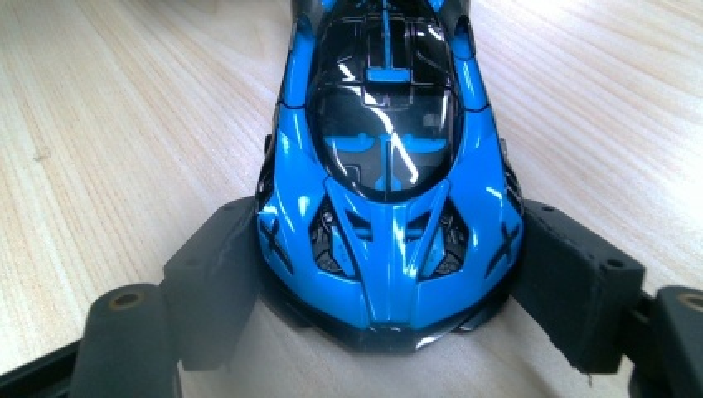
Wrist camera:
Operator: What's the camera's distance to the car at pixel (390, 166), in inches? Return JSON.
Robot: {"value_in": 3.1}
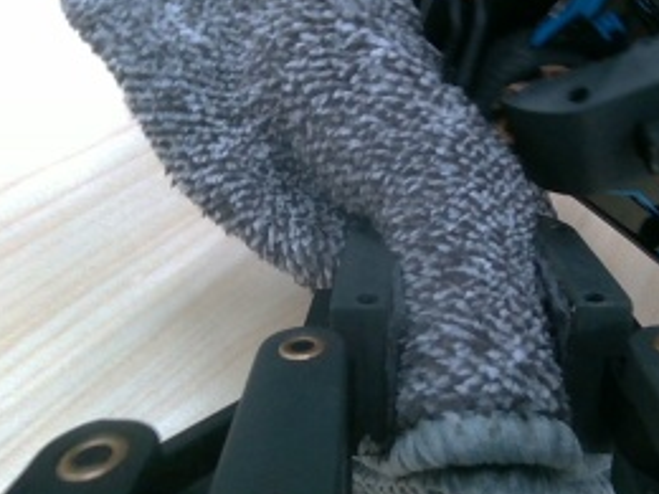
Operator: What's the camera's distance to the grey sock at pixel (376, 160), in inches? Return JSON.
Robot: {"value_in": 3.8}
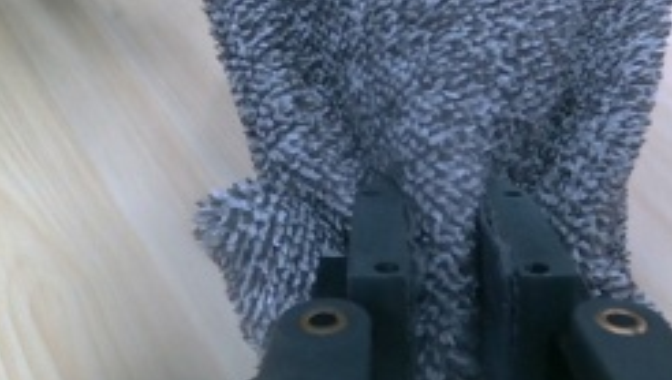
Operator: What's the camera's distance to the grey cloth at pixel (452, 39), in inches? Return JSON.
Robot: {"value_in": 3.4}
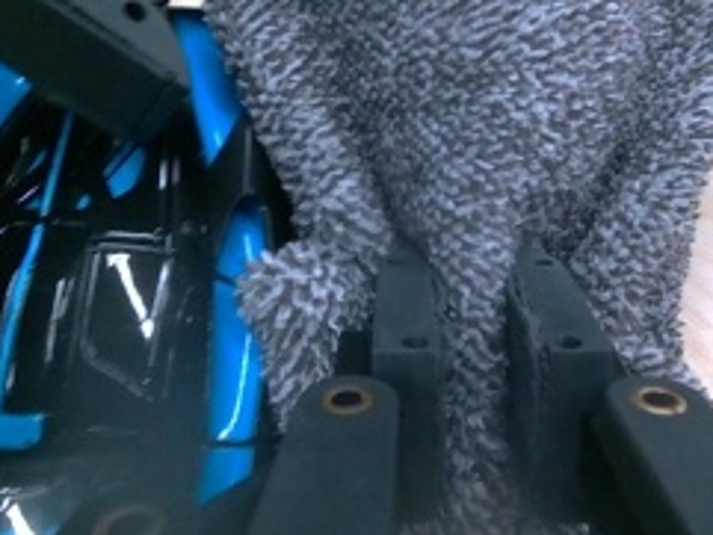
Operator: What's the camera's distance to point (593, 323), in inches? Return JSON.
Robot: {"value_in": 2.7}
